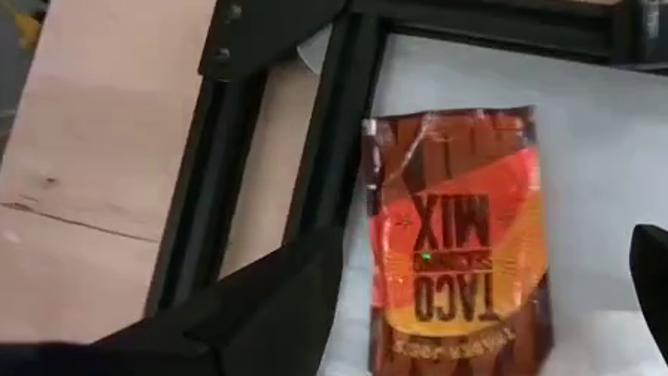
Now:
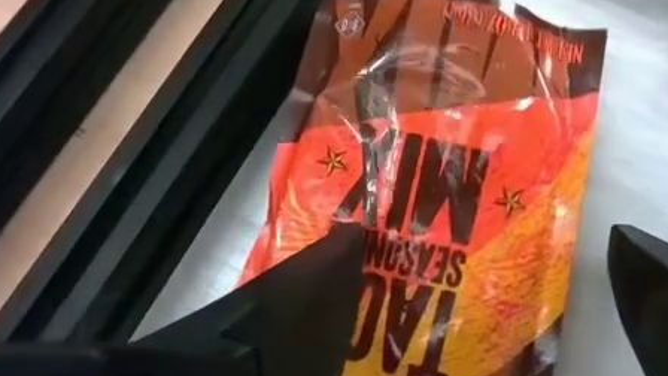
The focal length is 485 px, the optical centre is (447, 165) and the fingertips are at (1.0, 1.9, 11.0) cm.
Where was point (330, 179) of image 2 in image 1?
[405, 232]
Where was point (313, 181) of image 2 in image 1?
[396, 235]
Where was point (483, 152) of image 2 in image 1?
[484, 195]
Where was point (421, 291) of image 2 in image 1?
[473, 276]
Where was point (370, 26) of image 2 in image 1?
[399, 137]
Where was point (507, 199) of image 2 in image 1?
[504, 216]
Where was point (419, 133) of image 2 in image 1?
[447, 193]
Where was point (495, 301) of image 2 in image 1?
[512, 271]
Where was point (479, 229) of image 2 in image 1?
[493, 236]
